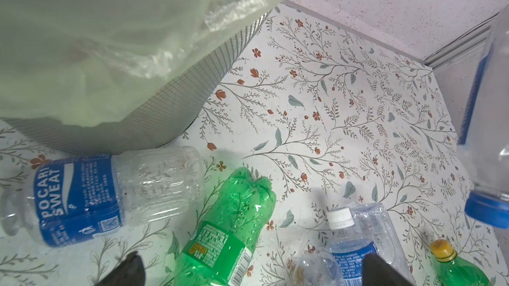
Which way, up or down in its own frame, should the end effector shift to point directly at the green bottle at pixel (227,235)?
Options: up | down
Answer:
down
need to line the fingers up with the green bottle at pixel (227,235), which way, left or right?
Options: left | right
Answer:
left
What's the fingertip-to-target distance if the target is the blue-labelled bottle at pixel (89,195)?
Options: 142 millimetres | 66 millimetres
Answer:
142 millimetres
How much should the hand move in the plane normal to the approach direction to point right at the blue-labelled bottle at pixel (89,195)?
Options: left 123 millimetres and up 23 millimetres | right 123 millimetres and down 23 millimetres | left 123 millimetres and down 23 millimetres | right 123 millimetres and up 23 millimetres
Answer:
left 123 millimetres and down 23 millimetres
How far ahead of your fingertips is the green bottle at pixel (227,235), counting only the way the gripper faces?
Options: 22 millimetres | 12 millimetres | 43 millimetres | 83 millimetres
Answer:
83 millimetres
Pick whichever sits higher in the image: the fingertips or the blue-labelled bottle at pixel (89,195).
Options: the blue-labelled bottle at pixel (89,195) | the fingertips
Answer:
the blue-labelled bottle at pixel (89,195)
